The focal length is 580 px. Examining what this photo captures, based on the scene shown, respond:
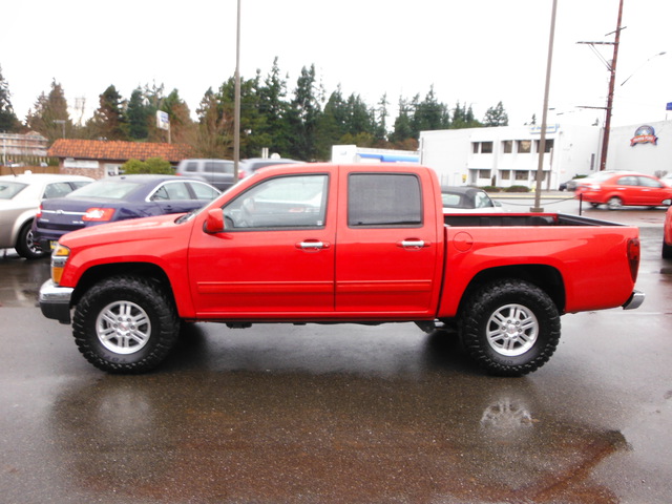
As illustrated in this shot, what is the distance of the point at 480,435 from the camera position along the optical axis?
4008 mm

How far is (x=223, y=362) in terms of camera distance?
17.7 feet

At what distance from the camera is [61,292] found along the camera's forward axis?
4902 mm

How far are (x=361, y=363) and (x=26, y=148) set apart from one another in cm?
7224

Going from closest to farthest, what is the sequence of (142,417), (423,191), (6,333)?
1. (142,417)
2. (423,191)
3. (6,333)

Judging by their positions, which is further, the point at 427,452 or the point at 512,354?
the point at 512,354

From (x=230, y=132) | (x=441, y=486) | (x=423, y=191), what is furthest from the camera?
(x=230, y=132)

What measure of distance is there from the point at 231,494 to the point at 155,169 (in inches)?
1263

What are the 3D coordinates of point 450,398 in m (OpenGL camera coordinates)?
(0.92, -1.17, -4.64)

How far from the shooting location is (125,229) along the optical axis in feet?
16.5

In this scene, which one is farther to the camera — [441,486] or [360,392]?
[360,392]

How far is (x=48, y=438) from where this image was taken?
384 centimetres

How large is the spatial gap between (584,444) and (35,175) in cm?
1129

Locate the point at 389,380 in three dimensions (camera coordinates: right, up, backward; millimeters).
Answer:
(456, -1107, -5012)

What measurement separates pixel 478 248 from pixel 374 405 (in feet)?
5.18

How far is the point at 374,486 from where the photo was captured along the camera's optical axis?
3.34 metres

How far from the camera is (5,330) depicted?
6.27 m

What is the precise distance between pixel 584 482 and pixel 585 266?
212 cm

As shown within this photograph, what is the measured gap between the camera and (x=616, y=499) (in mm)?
3248

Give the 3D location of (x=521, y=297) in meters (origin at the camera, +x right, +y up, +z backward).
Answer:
(1.60, -0.39, -5.02)

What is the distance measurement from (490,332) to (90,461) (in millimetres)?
3287

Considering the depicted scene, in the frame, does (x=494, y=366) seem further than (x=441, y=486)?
Yes

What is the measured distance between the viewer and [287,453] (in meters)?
3.71
